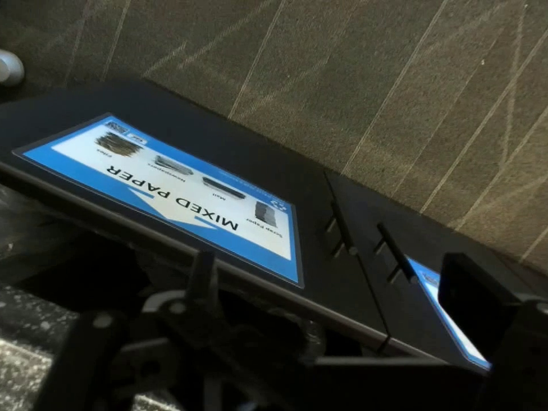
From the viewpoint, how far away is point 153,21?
0.90 metres

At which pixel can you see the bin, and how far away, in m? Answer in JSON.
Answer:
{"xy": [249, 157], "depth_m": 0.721}

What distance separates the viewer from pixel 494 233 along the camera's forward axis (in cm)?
107.3

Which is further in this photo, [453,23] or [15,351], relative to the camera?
[453,23]

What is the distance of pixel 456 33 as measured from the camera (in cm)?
91.0

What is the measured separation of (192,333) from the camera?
103 mm

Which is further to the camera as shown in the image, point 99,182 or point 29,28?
point 29,28

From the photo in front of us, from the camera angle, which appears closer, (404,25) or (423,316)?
(423,316)

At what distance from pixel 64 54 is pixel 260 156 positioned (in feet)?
1.77

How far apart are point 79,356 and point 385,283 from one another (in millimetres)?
456

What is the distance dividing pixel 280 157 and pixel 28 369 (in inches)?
26.85

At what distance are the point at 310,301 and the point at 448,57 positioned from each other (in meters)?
0.76

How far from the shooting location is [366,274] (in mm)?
503

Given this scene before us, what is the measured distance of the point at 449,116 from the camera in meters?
0.97

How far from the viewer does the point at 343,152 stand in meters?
1.00

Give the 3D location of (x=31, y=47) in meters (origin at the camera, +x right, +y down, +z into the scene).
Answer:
(-0.550, -0.358, 0.921)

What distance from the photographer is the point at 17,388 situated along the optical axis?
19.5 cm

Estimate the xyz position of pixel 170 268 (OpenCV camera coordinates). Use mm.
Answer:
(-102, 62, 407)
